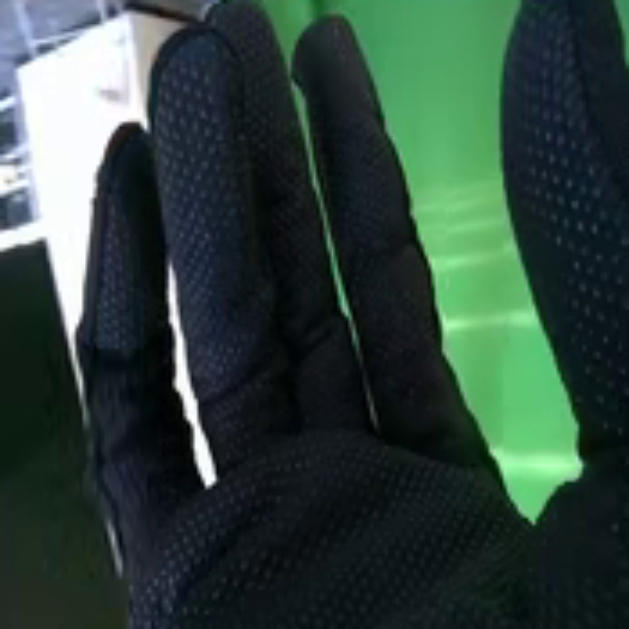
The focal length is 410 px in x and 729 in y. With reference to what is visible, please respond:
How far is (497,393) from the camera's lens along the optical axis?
2.509 feet

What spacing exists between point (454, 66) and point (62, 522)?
74.7cm

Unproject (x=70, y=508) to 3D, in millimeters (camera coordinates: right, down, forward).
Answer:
(-318, 142, 547)

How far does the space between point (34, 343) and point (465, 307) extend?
0.705 m

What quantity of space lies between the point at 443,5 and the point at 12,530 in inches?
31.29

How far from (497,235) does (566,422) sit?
0.236 meters

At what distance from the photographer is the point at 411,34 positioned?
766mm

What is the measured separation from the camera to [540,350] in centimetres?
73.8

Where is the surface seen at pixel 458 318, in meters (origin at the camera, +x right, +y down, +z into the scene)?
(0.289, 0.004, 0.801)

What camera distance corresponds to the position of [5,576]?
1.611 feet

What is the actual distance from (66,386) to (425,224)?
62.5 cm

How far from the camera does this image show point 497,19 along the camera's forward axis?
0.696 meters

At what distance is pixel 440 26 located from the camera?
74.4cm

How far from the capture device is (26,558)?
19.96 inches

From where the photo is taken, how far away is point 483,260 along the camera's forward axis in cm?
75.5

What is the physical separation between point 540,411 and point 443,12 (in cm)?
45.9

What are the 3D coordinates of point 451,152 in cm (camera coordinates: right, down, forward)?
(26.4, -17.6, 76.6)

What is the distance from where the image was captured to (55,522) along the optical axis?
53.3 centimetres
